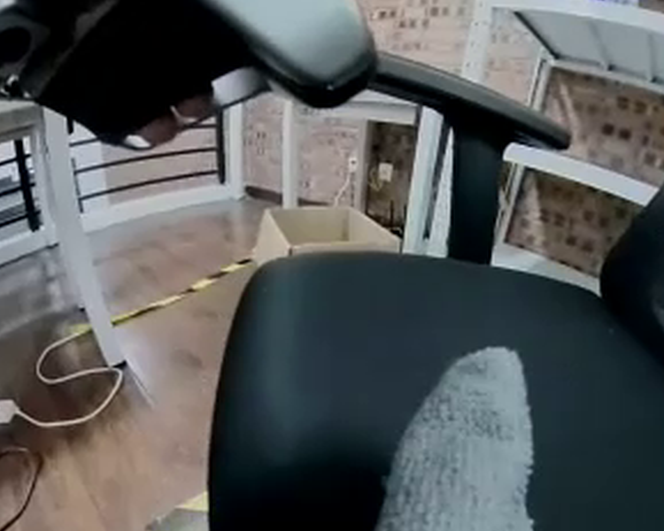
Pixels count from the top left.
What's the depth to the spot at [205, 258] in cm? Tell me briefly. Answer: About 172.3 centimetres.
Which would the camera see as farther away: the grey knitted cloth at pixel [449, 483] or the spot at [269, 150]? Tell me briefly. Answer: My answer is the spot at [269, 150].
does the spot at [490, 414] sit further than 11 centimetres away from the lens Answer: no
